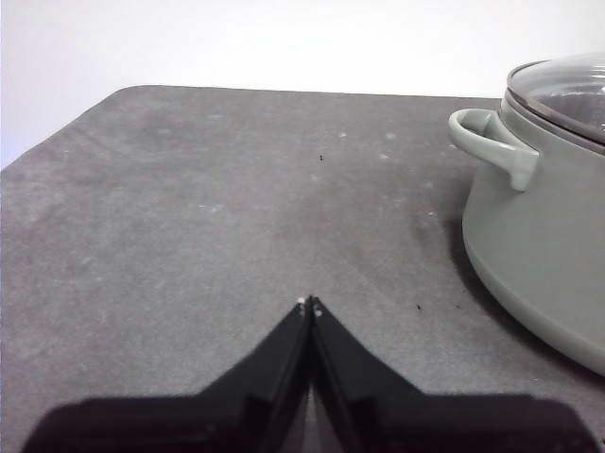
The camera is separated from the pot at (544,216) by 23.6 centimeters.
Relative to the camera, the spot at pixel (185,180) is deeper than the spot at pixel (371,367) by 36.4 centimeters.
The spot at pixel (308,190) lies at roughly 44.3 centimeters from the camera.
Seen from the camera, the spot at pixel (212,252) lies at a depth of 34.9 centimeters.
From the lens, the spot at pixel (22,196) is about 41.4 centimeters away.
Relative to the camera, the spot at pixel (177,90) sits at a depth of 72.4 centimeters.
